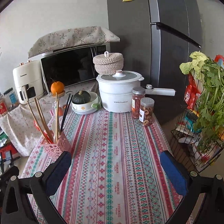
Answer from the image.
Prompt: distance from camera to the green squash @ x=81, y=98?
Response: 533 mm

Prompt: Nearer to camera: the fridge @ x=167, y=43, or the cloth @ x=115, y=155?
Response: The cloth

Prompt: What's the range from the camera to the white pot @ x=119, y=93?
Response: 472 mm

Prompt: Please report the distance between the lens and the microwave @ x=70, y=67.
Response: 610 mm

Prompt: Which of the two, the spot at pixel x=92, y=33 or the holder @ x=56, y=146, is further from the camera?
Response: The spot at pixel x=92, y=33

